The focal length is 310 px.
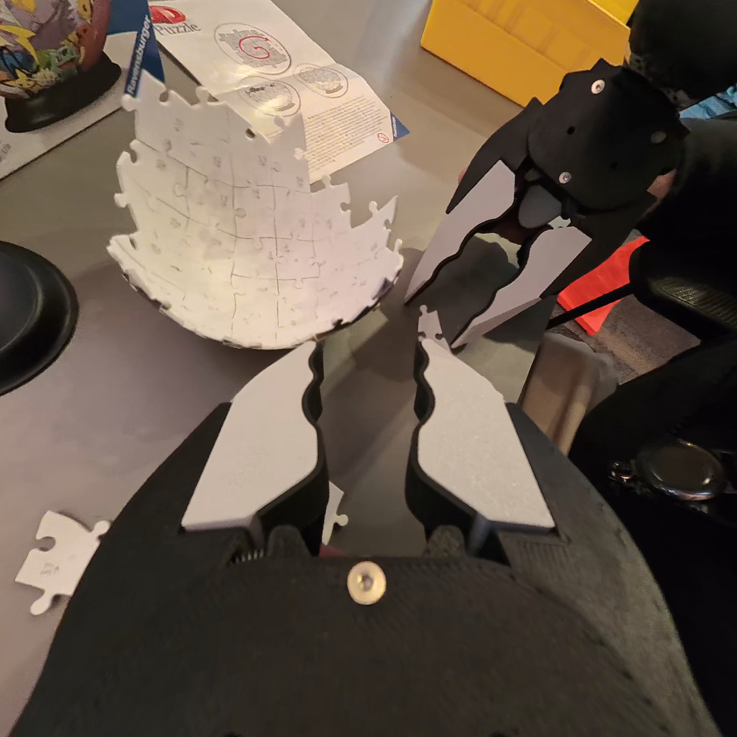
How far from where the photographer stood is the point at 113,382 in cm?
15.8

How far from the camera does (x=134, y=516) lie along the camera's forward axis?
62 millimetres

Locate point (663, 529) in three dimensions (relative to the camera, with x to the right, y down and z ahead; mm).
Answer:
(158, 86, 165)

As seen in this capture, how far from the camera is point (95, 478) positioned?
0.143m

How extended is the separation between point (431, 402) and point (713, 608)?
0.175 metres

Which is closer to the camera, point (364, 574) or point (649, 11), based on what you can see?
point (364, 574)

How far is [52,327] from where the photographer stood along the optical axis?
0.501ft

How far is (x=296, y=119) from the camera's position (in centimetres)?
16.4

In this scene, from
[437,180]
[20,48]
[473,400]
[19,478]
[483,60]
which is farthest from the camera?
[483,60]

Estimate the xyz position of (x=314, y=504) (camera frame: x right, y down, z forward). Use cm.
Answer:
(-1.3, 3.2, 7.3)

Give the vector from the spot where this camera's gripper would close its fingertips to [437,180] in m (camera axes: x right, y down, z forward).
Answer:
(0.067, -0.173, 0.159)

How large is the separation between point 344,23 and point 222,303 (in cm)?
40.1

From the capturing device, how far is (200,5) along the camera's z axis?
0.278 m

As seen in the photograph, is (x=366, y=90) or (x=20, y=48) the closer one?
(x=20, y=48)

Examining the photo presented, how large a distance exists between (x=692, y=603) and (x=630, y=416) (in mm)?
113

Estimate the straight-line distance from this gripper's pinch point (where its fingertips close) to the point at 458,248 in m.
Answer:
0.109

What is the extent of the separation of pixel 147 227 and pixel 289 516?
144 mm

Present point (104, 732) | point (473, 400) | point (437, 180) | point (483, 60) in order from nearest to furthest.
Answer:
point (104, 732), point (473, 400), point (437, 180), point (483, 60)

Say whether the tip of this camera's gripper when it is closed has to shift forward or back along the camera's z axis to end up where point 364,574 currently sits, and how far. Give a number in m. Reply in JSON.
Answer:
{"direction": "back", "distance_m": 0.092}

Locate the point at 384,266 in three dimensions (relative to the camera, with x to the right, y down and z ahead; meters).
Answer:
(0.009, -0.055, 0.166)

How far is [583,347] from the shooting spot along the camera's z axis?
1.014 ft

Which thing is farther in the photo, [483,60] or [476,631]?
[483,60]

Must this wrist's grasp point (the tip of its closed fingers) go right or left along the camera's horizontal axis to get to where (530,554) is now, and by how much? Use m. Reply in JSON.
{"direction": "right", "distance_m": 0.029}

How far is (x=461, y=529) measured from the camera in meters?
0.064

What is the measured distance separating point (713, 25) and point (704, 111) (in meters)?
4.726

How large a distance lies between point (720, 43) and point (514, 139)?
0.098 m

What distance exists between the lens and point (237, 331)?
14.7 centimetres
